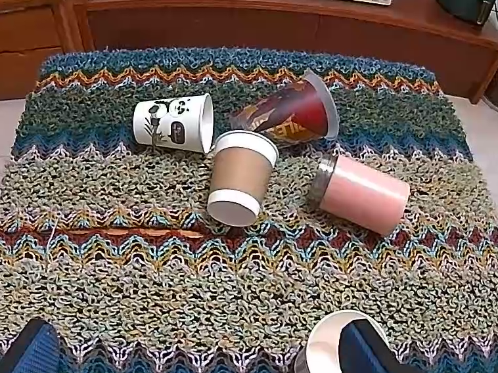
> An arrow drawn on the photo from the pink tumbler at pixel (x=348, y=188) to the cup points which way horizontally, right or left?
left
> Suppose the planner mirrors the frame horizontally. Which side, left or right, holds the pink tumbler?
left
